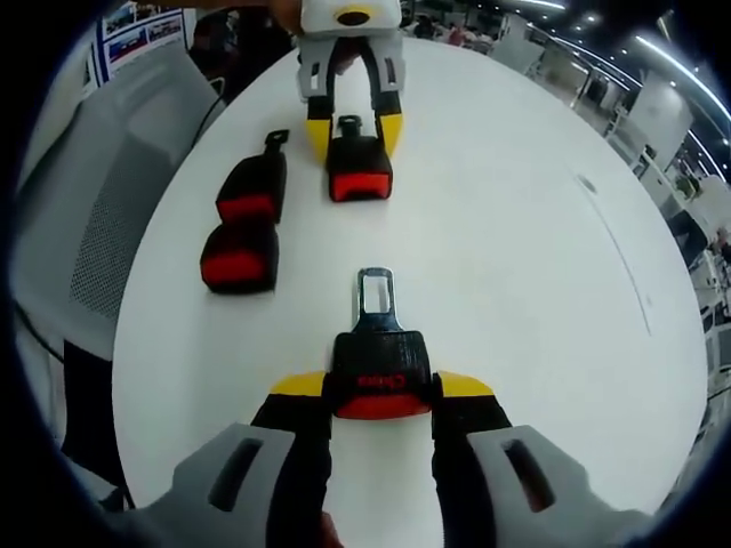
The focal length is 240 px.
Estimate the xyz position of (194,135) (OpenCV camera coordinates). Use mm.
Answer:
(-297, -231, 275)

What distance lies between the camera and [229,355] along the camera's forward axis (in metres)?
0.132

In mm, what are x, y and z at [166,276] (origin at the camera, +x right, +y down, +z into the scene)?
(-177, 3, 153)

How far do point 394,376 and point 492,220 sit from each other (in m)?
0.177

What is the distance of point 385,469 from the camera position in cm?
10.7

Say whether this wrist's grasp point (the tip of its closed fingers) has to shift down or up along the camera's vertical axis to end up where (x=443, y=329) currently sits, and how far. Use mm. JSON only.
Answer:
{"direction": "up", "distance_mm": 24}

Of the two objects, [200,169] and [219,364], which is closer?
[219,364]

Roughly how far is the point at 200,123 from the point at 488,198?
0.464 metres

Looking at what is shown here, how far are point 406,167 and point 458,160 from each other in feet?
0.227

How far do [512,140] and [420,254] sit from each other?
0.282 meters

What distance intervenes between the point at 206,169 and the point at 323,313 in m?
0.237

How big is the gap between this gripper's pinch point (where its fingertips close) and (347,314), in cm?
5.0

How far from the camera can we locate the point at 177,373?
0.389 feet

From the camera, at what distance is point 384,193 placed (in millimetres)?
196

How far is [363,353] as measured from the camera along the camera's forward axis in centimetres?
12.3

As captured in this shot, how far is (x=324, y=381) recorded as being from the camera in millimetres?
99

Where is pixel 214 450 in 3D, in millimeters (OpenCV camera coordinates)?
(-44, 50, 43)

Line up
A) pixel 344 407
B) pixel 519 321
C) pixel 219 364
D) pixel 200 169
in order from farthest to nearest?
pixel 200 169
pixel 519 321
pixel 219 364
pixel 344 407

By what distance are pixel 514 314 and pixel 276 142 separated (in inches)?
11.61

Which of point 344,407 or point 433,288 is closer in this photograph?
point 344,407

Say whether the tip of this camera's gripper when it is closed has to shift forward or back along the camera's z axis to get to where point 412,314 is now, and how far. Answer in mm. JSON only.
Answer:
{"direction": "forward", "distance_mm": 33}

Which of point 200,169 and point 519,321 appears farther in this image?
point 200,169

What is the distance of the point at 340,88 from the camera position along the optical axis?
35.0 centimetres

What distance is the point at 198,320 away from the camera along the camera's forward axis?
0.461ft

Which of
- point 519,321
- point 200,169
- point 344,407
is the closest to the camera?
point 344,407

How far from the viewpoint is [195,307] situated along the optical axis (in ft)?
0.475

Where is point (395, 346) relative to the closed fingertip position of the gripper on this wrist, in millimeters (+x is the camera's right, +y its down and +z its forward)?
(9, -22, 0)
